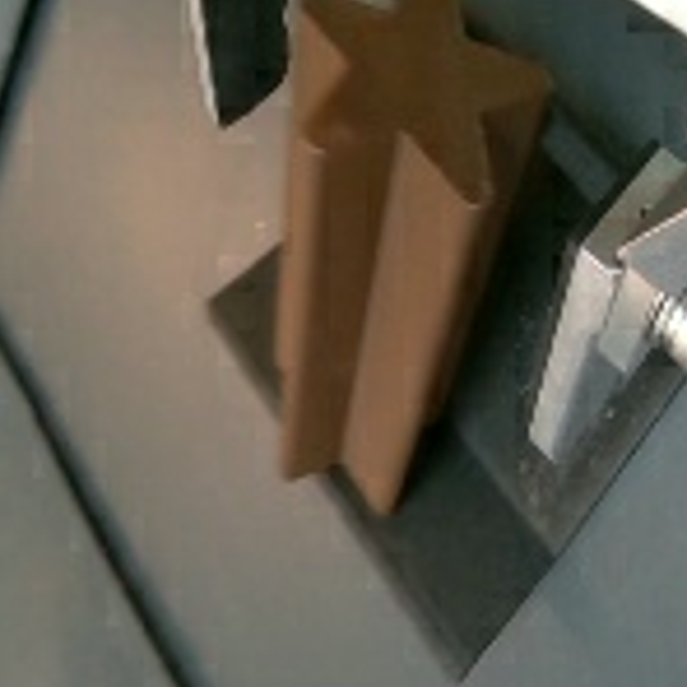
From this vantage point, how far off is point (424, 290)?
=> About 14.8 centimeters.
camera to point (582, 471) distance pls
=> About 20.5 centimeters.
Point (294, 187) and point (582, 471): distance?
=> About 11.3 centimeters.
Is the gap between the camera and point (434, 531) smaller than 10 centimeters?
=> No.
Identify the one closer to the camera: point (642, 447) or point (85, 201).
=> Point (642, 447).
